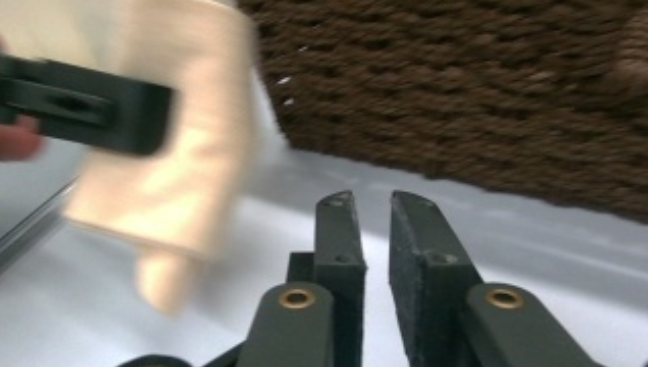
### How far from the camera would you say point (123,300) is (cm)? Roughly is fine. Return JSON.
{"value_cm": 18}

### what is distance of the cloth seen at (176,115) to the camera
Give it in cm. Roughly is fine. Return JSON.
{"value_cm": 15}

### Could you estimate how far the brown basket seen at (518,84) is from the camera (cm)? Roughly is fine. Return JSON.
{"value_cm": 16}

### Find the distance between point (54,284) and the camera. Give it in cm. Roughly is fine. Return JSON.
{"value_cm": 20}

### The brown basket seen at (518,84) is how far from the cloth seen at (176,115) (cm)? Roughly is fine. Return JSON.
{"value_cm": 12}

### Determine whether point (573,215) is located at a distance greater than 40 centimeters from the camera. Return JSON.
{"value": false}

